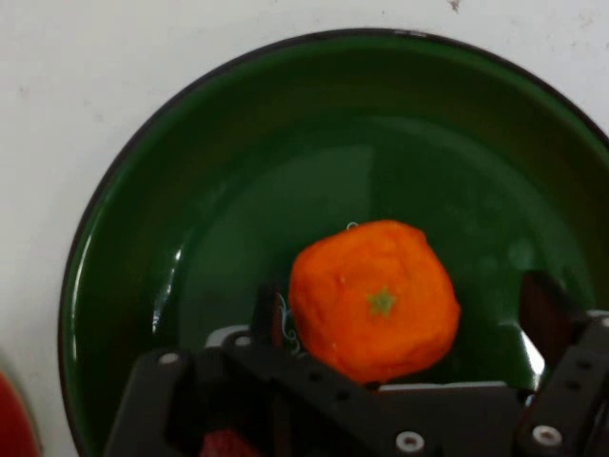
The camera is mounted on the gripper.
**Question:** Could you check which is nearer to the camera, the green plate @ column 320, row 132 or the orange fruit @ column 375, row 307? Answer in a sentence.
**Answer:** Between the green plate @ column 320, row 132 and the orange fruit @ column 375, row 307, the one closer to the camera is the orange fruit.

